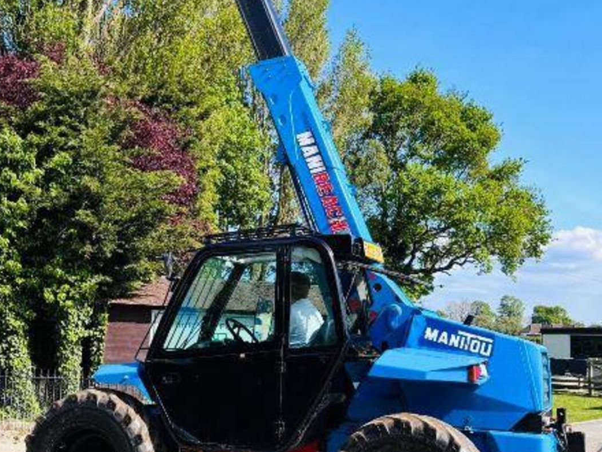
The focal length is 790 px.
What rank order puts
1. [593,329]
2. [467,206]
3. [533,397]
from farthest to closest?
[593,329]
[467,206]
[533,397]

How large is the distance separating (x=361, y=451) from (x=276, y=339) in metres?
1.03

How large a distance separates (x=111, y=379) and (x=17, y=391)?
26.5 feet

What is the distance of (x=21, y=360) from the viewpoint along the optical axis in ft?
48.5

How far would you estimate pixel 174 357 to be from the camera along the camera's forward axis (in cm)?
624

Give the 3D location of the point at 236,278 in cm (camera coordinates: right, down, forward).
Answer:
(-51, 41, 627)

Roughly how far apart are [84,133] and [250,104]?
17.9 meters

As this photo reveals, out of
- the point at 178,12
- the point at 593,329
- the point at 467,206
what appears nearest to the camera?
the point at 178,12

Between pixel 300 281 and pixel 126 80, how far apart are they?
13571 mm

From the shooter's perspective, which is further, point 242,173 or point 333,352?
point 242,173

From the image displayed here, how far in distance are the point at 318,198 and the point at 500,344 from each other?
2.84 m

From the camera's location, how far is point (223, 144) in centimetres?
2789

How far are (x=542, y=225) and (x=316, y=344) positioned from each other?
116 feet

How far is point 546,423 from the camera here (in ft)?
20.1

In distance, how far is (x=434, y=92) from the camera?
39543mm

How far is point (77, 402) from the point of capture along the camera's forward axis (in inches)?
249

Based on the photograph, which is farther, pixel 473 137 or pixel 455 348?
pixel 473 137

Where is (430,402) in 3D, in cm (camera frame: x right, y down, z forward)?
(96, 130, 593)

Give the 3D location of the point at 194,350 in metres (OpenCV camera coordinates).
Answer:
(-0.83, 0.97, 6.18)

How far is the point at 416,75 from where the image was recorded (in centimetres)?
4015

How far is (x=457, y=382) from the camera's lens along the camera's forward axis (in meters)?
5.65

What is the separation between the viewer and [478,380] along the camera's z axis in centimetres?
560

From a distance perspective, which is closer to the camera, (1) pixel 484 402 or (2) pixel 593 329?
(1) pixel 484 402
